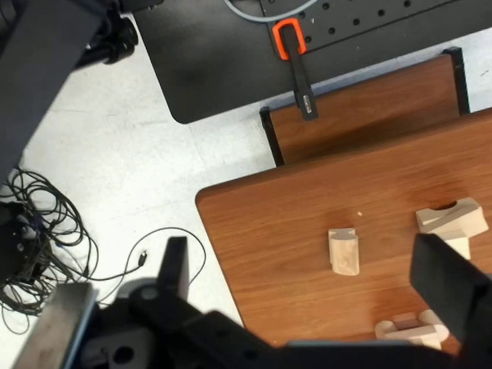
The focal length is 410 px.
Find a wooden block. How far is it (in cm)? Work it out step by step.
Pixel: (341, 236)
Opposite edges: (342, 229), (345, 274)
Size in the image = sqrt((345 - 342)^2 + (274 - 229)^2) = 45 px
Physical size: about 5.7 cm
Distance = focal length * physical size / size in the image = 410 * 5.7 / 45 = 51.9 cm
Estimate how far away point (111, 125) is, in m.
1.383
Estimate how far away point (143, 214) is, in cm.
151.1
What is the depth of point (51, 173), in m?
1.468
